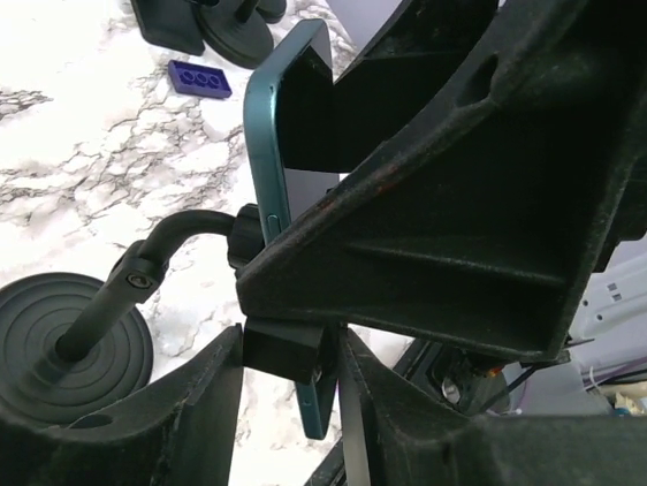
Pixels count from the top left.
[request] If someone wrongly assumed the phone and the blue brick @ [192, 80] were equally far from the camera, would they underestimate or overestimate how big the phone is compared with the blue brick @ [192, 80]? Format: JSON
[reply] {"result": "overestimate"}
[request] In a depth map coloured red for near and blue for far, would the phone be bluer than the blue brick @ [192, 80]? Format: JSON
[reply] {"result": "no"}
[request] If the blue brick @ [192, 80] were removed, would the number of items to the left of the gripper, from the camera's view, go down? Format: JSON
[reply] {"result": "yes"}
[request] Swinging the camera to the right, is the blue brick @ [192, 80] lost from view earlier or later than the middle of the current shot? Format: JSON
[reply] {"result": "earlier"}
